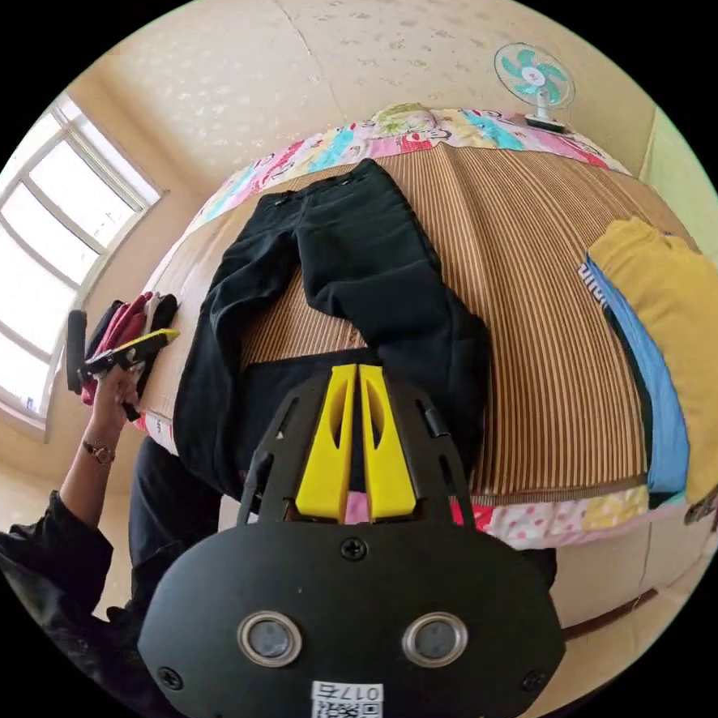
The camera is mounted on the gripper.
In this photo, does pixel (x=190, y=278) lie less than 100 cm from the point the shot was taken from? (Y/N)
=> Y.
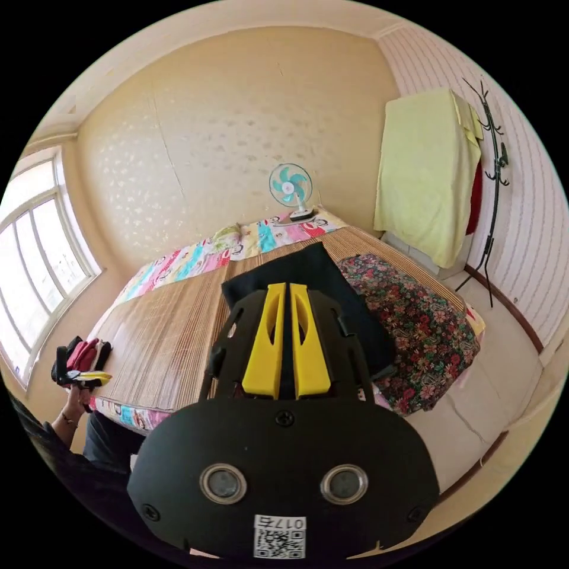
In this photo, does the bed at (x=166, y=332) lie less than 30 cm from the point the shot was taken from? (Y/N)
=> N.
